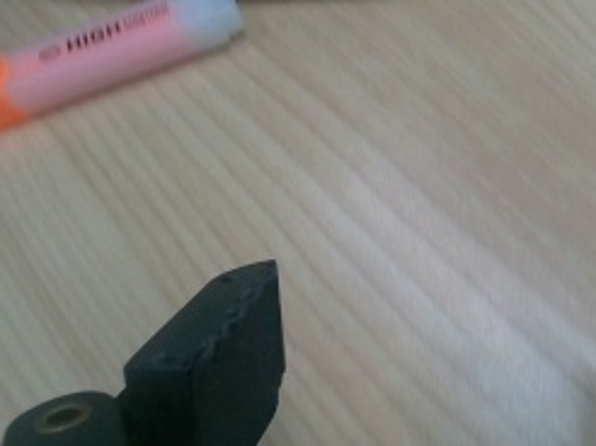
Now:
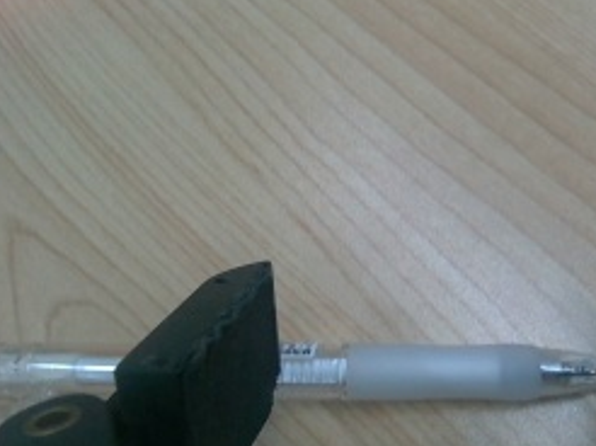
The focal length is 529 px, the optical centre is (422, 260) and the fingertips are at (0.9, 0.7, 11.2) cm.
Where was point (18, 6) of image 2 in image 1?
[1, 168]
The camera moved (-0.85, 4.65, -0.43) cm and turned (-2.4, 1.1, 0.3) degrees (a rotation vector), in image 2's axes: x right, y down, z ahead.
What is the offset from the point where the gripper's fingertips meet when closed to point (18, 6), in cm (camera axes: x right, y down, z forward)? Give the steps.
Same point in image 1: (1, 168)
Lens distortion: small
Corrected for the turn = (1, 168) rotated by (2.4, -1.1, -0.3) degrees = (-20, 146)
Parallax in y = 146 − 6 = 140 px
Pixels from centre = 146 − 260 = -114 px
Depth = (focal length × move down − pixels from centre × move ahead) / parallax = (529 × 4.65 − (-114) × (-0.43)) / 140 = (2459.85 − 49.02) / 140 = 2410.83 / 140 = 17.2 cm
Right of the camera ≈ -13.3 cm
Down from the camera ≈ -8.4 cm
From the fingertips = (right, down, depth) − fingertips = (-13.3, -8.4, 17.2) − (0.9, 0.7, 11.2) = (-14.2, -9.1, 6.0) cm
Would closing now pinch that exact spot? no
